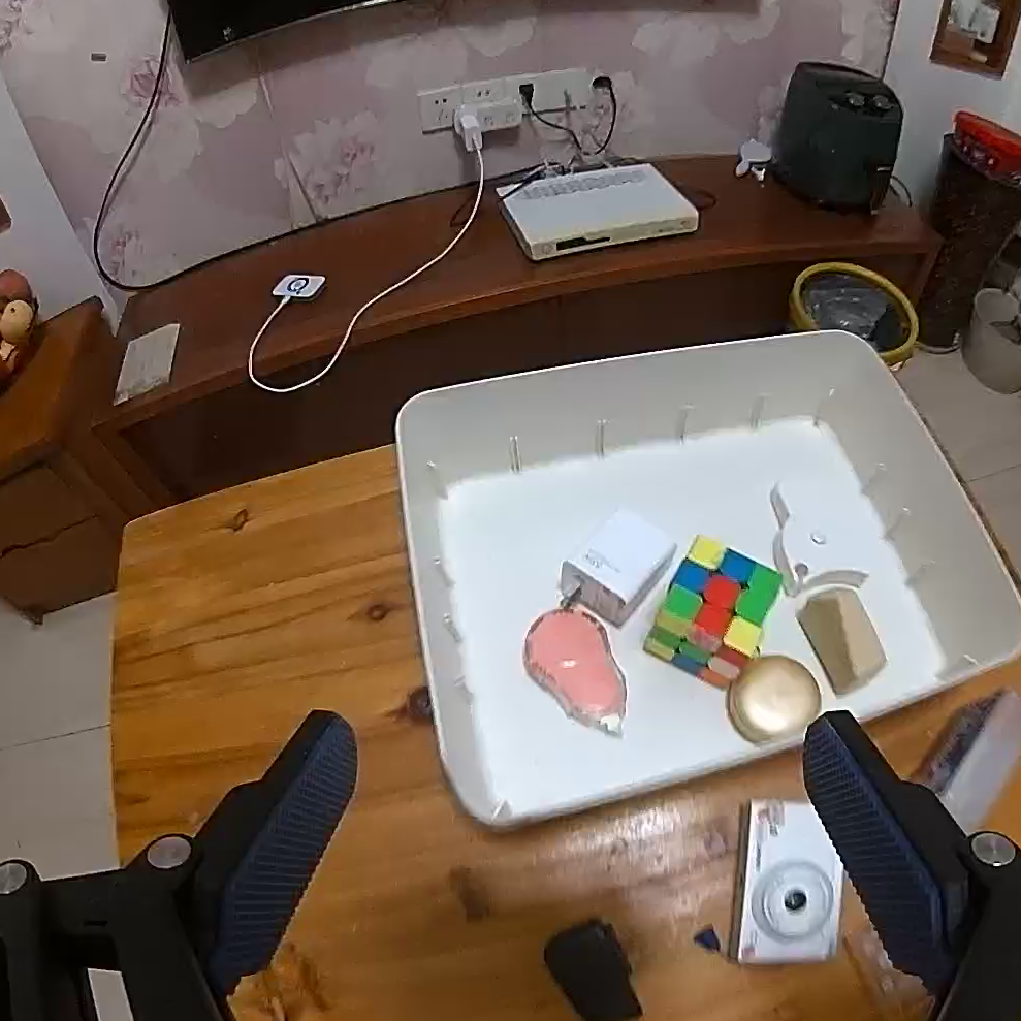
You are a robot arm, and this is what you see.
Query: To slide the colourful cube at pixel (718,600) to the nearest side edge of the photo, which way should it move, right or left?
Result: right
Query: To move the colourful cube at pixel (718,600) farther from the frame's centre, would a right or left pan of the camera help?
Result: left
